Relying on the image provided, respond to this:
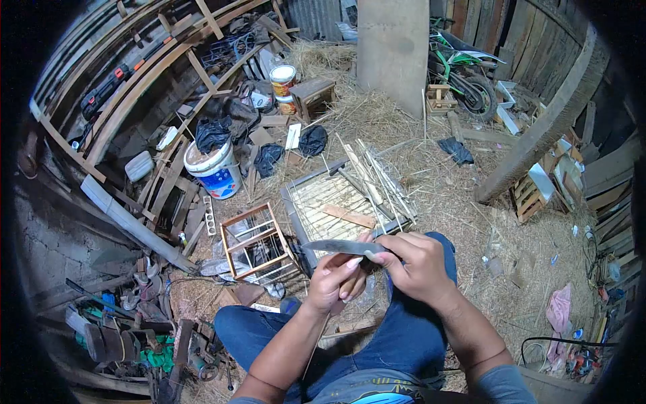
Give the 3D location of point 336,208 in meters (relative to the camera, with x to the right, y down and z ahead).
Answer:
(0.019, 0.001, 0.715)

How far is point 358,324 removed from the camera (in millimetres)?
822

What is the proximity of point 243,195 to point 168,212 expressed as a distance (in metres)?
0.603

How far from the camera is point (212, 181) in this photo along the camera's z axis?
40.47 inches

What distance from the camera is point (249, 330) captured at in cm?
44.1

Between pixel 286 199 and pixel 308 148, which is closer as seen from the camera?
pixel 286 199

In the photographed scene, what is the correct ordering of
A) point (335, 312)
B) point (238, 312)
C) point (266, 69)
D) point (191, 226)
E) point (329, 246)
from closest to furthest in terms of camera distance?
point (329, 246) < point (335, 312) < point (238, 312) < point (191, 226) < point (266, 69)

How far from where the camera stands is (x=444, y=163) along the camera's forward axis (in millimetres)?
1093

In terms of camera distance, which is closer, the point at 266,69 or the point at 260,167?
the point at 260,167

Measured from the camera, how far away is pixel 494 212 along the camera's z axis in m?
0.887

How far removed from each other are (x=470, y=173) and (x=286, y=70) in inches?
54.30

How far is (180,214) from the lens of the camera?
1083 mm

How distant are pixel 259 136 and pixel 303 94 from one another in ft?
1.353

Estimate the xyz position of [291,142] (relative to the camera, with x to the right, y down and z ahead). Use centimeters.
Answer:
(-26.2, -42.8, 130.4)

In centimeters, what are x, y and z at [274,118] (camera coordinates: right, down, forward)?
(-43.5, -68.3, 144.7)

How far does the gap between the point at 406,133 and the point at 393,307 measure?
44.73 inches

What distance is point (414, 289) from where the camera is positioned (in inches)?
10.15

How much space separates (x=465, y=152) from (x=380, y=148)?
1.803 ft

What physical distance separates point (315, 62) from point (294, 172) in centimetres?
119.1

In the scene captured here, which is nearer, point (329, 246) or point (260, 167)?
point (329, 246)

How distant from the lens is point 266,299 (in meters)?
0.933

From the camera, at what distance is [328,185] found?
2.490 ft

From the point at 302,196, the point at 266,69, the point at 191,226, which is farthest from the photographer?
the point at 266,69
